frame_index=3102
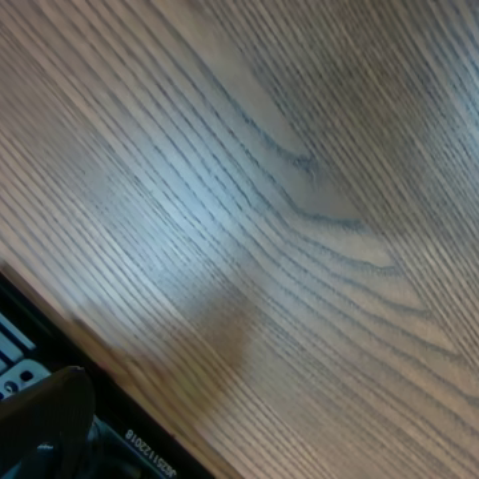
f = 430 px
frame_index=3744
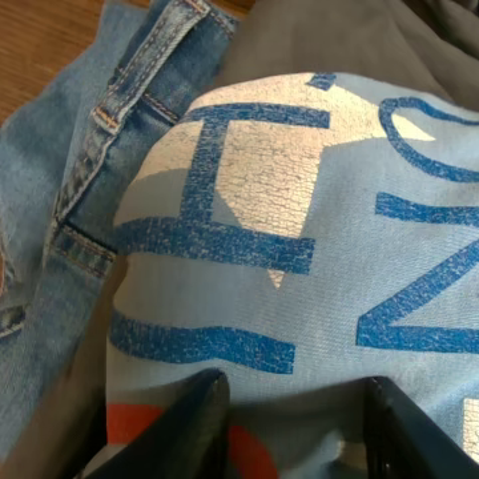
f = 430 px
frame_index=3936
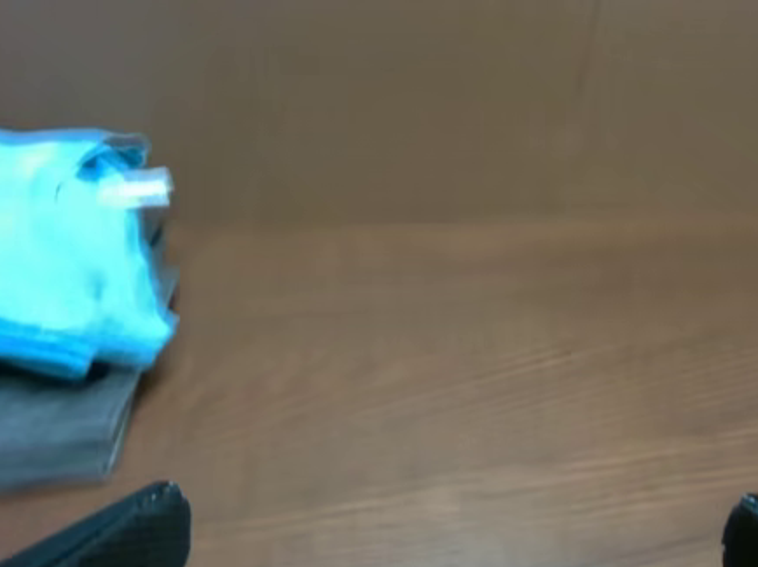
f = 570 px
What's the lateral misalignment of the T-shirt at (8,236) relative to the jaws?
281 mm left

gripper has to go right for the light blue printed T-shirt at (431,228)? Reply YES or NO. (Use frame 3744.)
YES

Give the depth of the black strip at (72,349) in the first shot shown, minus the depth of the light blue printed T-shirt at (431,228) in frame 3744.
181 mm

